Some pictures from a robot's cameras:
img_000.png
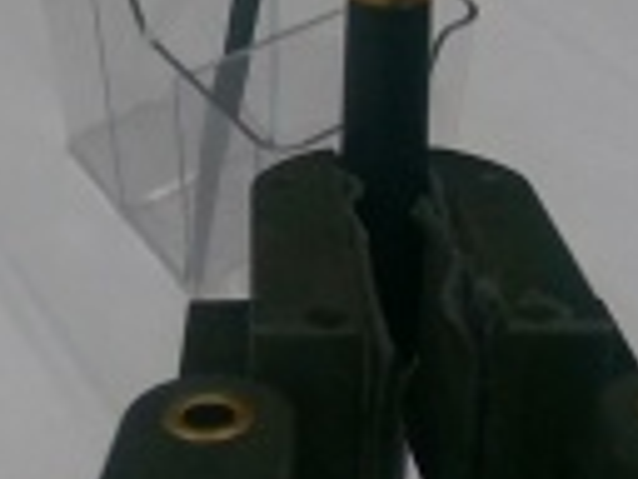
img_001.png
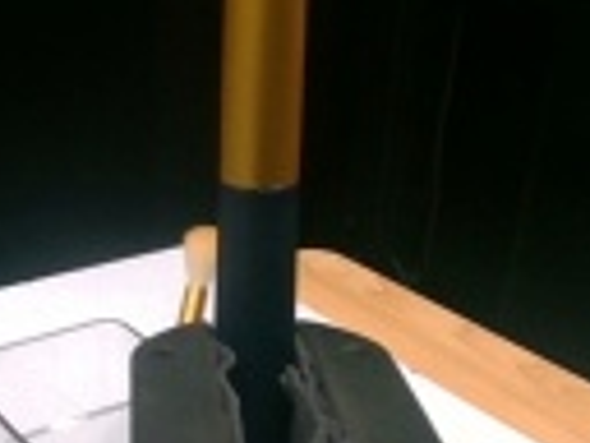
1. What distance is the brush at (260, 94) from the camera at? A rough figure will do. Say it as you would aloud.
Three inches
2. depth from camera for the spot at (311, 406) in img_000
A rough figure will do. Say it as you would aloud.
Three inches
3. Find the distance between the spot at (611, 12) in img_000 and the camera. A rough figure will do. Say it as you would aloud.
Seventeen inches
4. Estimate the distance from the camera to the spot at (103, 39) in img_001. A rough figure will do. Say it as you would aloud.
Forty-five inches
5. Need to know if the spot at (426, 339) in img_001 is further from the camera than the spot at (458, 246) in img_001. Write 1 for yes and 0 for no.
0
